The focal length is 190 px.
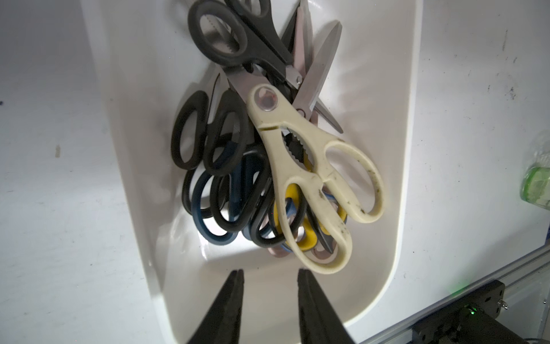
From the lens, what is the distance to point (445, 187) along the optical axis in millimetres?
253

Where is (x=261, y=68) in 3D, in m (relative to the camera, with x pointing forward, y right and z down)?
(0.127, -0.007, -0.062)

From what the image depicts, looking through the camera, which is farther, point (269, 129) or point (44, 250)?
point (44, 250)

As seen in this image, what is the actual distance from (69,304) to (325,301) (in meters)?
0.19

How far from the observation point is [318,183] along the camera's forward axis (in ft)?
0.36

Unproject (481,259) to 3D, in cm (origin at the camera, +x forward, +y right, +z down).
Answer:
(31.9, 34.8, 14.1)

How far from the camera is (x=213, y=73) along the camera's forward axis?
144mm

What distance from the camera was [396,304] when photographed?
271 mm

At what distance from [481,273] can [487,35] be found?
34.8 centimetres

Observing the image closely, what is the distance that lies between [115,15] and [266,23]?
0.312 feet

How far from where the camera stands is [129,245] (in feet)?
0.49

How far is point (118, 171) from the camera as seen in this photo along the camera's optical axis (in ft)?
0.45

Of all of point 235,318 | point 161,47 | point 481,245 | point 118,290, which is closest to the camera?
point 235,318

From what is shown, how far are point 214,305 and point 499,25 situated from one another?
0.39m

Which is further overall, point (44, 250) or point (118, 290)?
point (118, 290)

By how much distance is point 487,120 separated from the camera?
0.25m

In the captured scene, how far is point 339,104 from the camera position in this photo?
17.5cm

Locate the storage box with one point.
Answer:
(384, 83)
